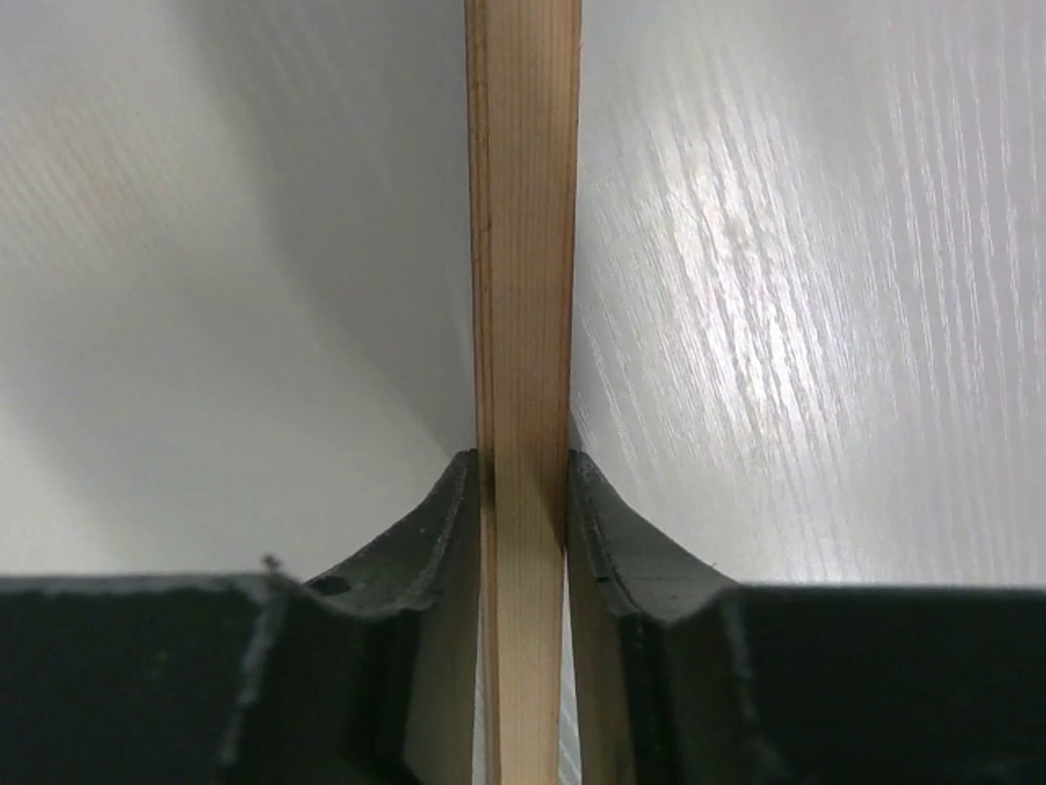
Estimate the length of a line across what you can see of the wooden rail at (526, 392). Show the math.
Physical span ~ 1.9 cm
Endpoints: (476, 392), (569, 392)
Span in the image = 569 - 476 = 93 px
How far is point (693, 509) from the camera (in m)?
0.151
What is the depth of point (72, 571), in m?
0.166
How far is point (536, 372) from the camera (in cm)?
12.4
